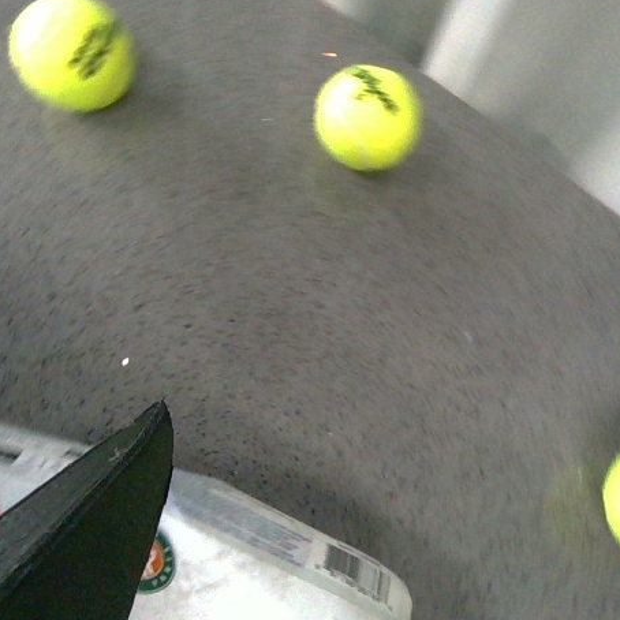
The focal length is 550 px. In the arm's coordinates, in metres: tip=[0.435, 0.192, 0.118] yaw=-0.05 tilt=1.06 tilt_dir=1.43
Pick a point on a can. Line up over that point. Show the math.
Can: at (230, 557)
Going straight down, the gripper lands at: (303, 529)
Gap right in the picture ≈ -0.029 m
Gap up in the picture ≈ -0.012 m
Picture right, in the arm's axes = (cos(yaw), sin(yaw)) = (cos(-0.05), sin(-0.05)) = (0.999, -0.050)
Picture up, in the arm's axes = (-sin(yaw), cos(yaw)) = (0.050, 0.999)
Move = gap right · picture right + gap up · picture up = -0.029 · (0.999, -0.050) + (-0.012) · (0.050, 0.999) = (-0.030, -0.011) m
Goal = tip + move = (0.435, 0.192) + (-0.030, -0.011) = (0.405, 0.181) m
Length of the move = √((-0.030)² + (-0.011)²) = 0.032 m
Already lined up (within 0.02 m)? 0.032 ≥ 0.02, so no
